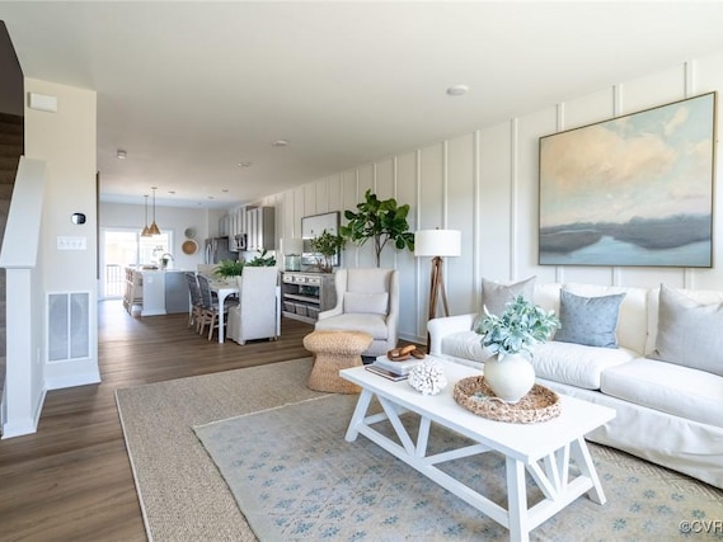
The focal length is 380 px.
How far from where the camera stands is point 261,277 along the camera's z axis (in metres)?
4.96

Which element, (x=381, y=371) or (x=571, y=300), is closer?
(x=381, y=371)

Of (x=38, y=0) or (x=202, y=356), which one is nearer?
(x=38, y=0)

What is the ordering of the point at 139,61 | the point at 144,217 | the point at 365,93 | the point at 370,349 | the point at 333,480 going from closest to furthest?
the point at 333,480, the point at 139,61, the point at 365,93, the point at 370,349, the point at 144,217

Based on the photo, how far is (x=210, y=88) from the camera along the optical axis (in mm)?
3206

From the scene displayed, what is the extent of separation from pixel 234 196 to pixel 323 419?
7.23 meters

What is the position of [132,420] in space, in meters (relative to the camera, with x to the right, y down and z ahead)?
(-1.57, 1.02, 2.59)

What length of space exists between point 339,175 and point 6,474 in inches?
214

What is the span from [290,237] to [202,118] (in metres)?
4.17

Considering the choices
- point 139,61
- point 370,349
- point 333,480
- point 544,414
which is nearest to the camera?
point 544,414

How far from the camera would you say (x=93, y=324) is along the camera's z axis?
3.31 meters

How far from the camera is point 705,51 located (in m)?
2.70

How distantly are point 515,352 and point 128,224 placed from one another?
11050 millimetres

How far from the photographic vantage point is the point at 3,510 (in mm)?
1669

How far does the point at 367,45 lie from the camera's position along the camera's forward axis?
2.58 m

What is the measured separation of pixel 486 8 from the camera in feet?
7.25

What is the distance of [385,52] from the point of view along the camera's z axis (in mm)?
2675

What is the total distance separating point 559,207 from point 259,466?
321 centimetres

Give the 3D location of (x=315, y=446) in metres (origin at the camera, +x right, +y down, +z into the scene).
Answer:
(-0.27, 1.04, 2.26)

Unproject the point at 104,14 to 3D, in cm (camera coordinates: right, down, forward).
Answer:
(-151, -151, 222)

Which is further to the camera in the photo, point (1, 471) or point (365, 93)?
point (365, 93)

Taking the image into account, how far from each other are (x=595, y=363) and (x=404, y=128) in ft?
9.71

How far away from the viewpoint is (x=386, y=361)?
238cm
